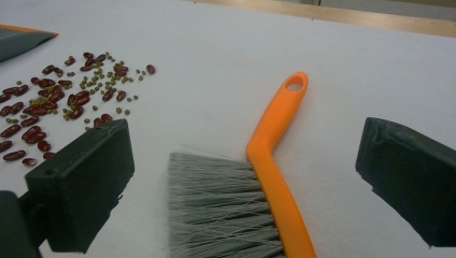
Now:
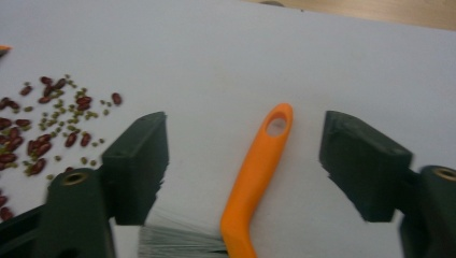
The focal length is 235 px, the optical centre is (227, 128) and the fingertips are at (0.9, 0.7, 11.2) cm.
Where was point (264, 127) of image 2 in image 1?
[283, 86]
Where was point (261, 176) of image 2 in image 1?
[283, 118]
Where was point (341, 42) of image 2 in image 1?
[348, 40]
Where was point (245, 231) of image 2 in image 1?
[270, 156]
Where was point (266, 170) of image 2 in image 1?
[286, 114]
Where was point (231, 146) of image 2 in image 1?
[253, 103]
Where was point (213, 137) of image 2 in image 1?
[235, 97]
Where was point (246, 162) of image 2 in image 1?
[269, 109]
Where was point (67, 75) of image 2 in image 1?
[107, 52]
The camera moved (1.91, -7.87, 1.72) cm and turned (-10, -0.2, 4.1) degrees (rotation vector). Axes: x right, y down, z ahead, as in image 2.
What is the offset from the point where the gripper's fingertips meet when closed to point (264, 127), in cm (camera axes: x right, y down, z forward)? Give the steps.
Match in image 1: (283, 86)
Lens distortion: small
Without the rotation = (283, 86) rotated by (10, 0.2, -4.1) degrees = (282, 38)
Parallax in y = 38 - 127 = -89 px
Pixels from centre = 38 - 128 = -90 px
Depth = (focal length * move down - pixels from centre * move ahead) / parallax = (235 * (-7.87) - (-90) * 1.72) / (-89) = (-1849.45 - (-154.8)) / (-89) = -1694.65 / (-89) = 19.0 cm
Right of the camera = (x - centre x) * depth / focal length = (264 - 227) * 19.0 / 235 = 3.0 cm
Down from the camera = (y - centre y) * depth / focal length = (127 - 128) * 19.0 / 235 = -0.1 cm
From the fingertips = (right, down, depth) - fingertips = (3.0, -0.1, 19.0) - (0.9, 0.7, 11.2) = (2.1, -0.8, 7.8) cm
Between the fingers? no
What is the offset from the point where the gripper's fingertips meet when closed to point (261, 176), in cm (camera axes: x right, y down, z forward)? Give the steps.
Match in image 1: (283, 118)
Lens distortion: small
Without the rotation = (283, 118) rotated by (10, 0.2, -4.1) degrees = (283, 72)
Parallax in y = 72 - 176 = -104 px
Pixels from centre = 72 - 128 = -56 px
Depth = (focal length * move down - pixels from centre * move ahead) / parallax = (235 * (-7.87) - (-56) * 1.72) / (-104) = (-1849.45 - (-96.32)) / (-104) = -1753.13 / (-104) = 16.9 cm
Right of the camera = (x - centre x) * depth / focal length = (261 - 227) * 16.9 / 235 = 2.4 cm
Down from the camera = (y - centre y) * depth / focal length = (176 - 128) * 16.9 / 235 = 3.5 cm
From the fingertips = (right, down, depth) - fingertips = (2.4, 3.5, 16.9) - (0.9, 0.7, 11.2) = (1.5, 2.8, 5.7) cm
Between the fingers? no
